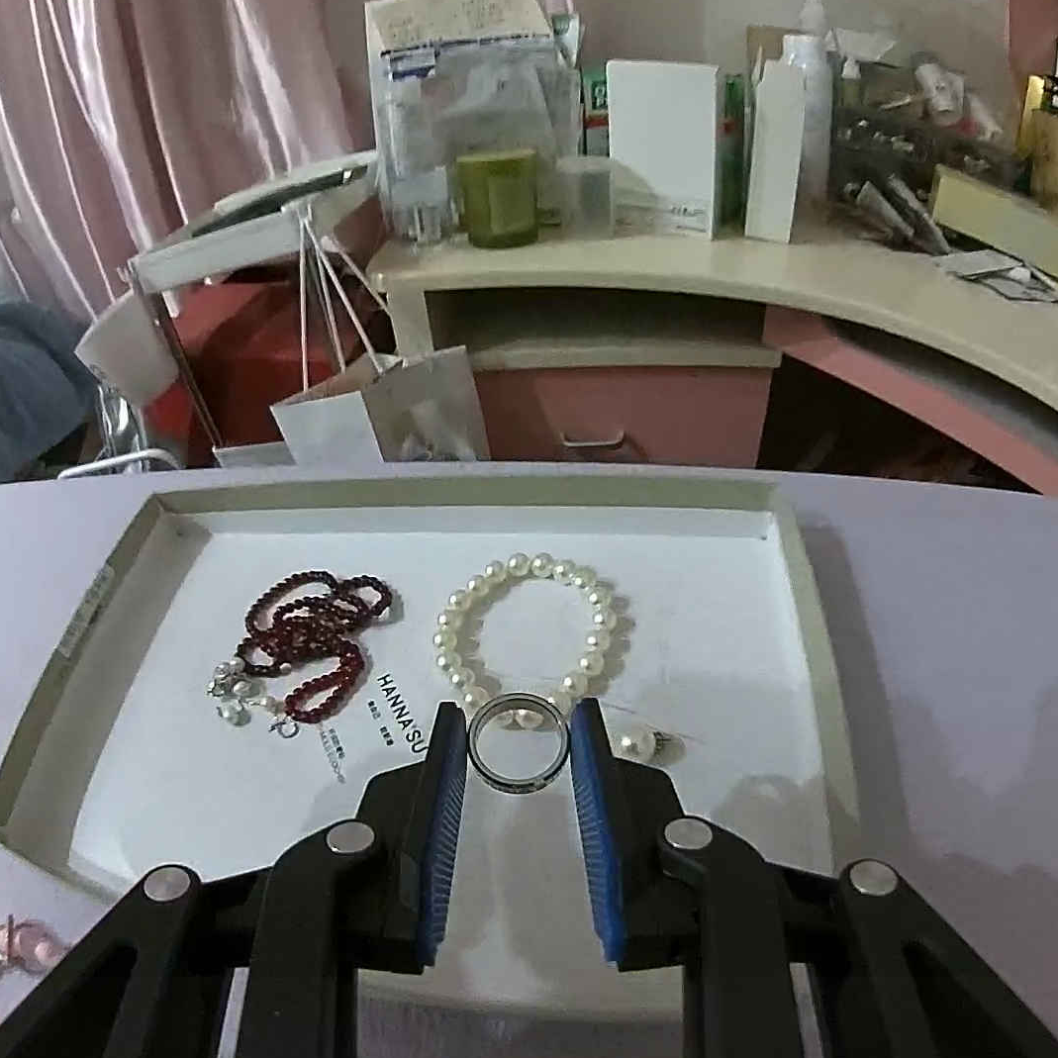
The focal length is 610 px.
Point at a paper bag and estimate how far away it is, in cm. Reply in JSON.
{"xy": [383, 410], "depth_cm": 53.4}
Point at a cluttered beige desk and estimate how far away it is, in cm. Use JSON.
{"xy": [720, 271], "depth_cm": 48.6}
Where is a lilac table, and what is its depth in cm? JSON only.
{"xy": [1016, 717], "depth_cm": 17.3}
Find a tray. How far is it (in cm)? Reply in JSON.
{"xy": [56, 677], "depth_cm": 20.4}
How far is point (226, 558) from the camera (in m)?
0.27
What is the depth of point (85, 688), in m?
0.22
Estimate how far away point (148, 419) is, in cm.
67.8
